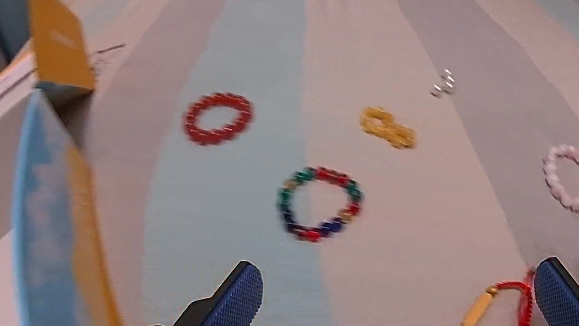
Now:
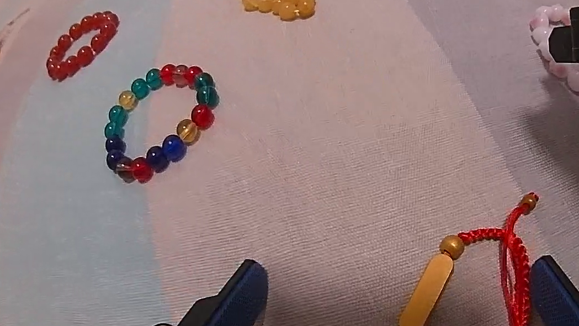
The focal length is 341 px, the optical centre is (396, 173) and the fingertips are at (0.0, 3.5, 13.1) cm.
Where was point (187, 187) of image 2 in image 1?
[348, 249]
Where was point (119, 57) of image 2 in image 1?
[265, 143]
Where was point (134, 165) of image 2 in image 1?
[308, 231]
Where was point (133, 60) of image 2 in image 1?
[281, 150]
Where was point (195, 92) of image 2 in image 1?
[346, 191]
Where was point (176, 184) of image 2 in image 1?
[340, 247]
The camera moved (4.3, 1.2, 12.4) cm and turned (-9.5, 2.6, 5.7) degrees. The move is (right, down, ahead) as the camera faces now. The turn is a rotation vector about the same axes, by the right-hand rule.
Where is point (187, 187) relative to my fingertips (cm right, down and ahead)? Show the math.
Match in image 1: (348, 249)
Lens distortion: too large to triangulate
Depth ≈ 12.0 cm
Right of the camera ≈ -8.5 cm
Down from the camera ≈ 0.6 cm
From the fingertips = (right, down, depth) − fingertips = (-8.5, 0.6, 12.0) − (0.0, 3.5, 13.1) = (-8.5, -2.9, -1.1) cm
Would closing now pinch that exact spot? no
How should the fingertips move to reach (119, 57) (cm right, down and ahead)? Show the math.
Match in image 1: (265, 143)
Lens distortion: too large to triangulate
Depth ≈ 15.5 cm
Right of the camera ≈ -17.9 cm
Down from the camera ≈ -7.5 cm
From the fingertips = (right, down, depth) − fingertips = (-17.9, -7.5, 15.5) − (0.0, 3.5, 13.1) = (-17.9, -11.0, 2.4) cm
Would closing now pinch that exact spot? no
